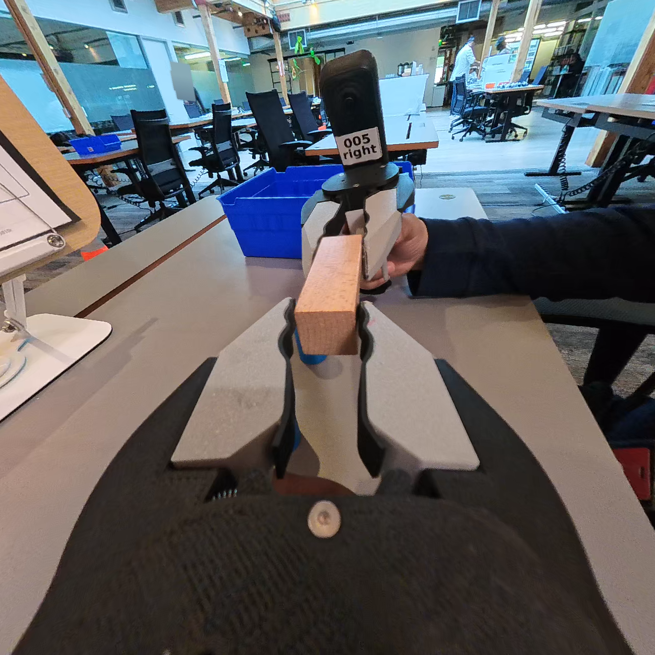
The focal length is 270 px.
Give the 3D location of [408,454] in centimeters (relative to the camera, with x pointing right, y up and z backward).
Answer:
(1.9, -3.0, -6.5)

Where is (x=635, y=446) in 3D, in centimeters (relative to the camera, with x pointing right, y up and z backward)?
(30.3, -11.7, -27.0)

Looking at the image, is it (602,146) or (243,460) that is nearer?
(243,460)

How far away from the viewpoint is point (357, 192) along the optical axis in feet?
0.804

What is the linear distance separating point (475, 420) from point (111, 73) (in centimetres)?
766.9

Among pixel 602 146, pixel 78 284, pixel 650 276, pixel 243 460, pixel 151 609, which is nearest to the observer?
pixel 151 609

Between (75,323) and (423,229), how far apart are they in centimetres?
46.4

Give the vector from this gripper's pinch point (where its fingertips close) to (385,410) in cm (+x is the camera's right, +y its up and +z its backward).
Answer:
(1.6, -3.7, 7.8)

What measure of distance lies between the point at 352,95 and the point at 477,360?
0.840ft

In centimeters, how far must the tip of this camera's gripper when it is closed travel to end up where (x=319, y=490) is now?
13.4

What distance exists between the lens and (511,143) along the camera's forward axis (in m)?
4.665

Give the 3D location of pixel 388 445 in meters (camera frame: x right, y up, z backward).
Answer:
(0.015, -0.029, -0.068)

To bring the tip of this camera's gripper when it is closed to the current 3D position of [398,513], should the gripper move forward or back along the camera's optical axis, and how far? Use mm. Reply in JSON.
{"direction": "back", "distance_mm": 102}

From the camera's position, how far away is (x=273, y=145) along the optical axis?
203.1cm

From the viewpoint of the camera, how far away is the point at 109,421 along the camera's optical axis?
250mm

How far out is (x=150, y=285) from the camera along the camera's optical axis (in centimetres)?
44.1

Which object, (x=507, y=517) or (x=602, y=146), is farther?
(x=602, y=146)

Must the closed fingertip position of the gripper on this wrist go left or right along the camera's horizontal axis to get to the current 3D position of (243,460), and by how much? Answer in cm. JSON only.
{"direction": "left", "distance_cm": 1.9}

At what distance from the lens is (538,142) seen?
4448mm

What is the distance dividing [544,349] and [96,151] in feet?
10.909

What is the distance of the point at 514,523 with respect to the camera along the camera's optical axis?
5.3 cm

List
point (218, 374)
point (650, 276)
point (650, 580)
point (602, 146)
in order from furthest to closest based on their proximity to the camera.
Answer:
point (602, 146) → point (650, 276) → point (650, 580) → point (218, 374)

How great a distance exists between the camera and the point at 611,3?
4008 millimetres

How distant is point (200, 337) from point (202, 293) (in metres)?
0.107

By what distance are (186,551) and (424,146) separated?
1876 mm

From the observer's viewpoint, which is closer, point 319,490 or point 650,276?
point 319,490

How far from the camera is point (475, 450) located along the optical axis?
0.216 ft
